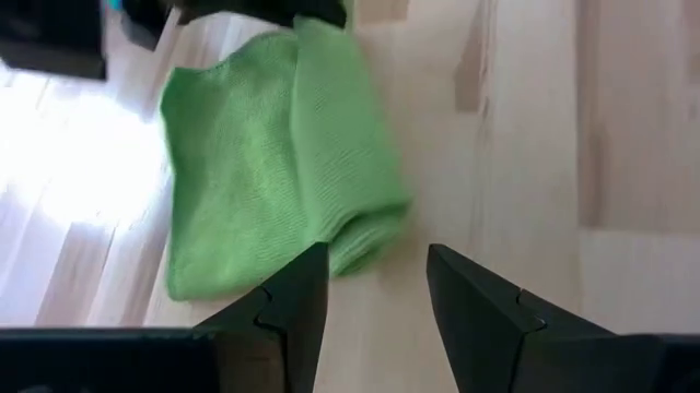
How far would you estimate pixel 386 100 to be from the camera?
0.197 metres

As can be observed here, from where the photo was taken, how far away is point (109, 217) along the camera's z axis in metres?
0.237

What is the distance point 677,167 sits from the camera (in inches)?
5.74

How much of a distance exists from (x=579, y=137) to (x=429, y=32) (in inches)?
3.89

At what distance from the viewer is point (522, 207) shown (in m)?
0.160

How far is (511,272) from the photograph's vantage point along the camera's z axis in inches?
6.05

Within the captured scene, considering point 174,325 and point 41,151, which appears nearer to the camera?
point 174,325

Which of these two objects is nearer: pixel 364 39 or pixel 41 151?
pixel 364 39

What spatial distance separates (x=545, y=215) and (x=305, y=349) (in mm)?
129

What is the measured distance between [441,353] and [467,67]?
14.4 centimetres

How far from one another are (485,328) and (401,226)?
104 mm

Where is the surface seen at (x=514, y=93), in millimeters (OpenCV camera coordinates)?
(81, -54, 176)

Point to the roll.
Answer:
(273,164)

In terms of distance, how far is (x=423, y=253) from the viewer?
0.167 meters

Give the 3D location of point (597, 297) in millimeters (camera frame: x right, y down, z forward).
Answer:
(99, 39, 141)

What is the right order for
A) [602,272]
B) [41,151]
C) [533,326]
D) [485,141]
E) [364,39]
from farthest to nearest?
[41,151] > [364,39] > [485,141] > [602,272] > [533,326]

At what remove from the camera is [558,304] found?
0.145m

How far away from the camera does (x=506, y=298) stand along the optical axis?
0.230 feet
